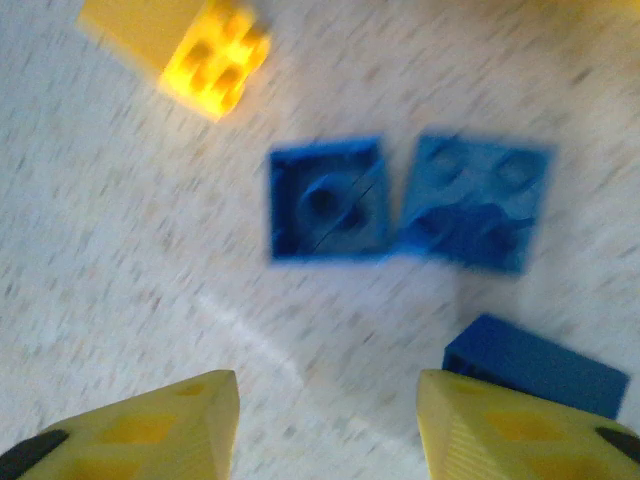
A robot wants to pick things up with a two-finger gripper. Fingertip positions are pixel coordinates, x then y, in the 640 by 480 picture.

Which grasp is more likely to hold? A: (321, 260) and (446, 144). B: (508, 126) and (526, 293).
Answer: B

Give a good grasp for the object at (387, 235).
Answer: [[402, 297], [406, 111]]

